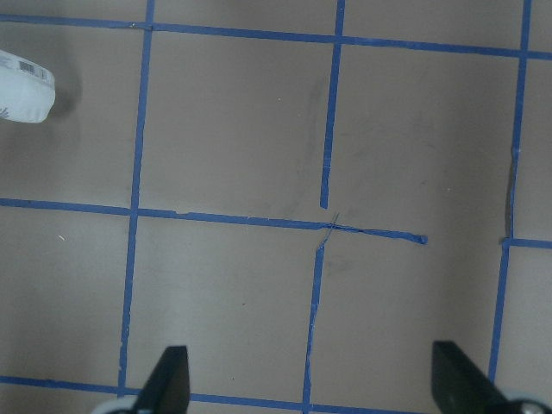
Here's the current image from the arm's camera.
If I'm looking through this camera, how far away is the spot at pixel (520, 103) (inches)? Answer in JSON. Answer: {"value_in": 19.9}
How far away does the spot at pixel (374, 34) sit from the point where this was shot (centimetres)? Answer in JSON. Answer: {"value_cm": 50.6}
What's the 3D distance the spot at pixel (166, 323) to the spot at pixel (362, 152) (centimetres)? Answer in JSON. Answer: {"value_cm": 33.7}
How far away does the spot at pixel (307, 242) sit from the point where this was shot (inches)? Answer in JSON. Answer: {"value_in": 20.3}
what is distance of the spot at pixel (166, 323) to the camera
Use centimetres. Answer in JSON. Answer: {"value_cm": 52.3}
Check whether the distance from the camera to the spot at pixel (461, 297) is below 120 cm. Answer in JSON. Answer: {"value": true}
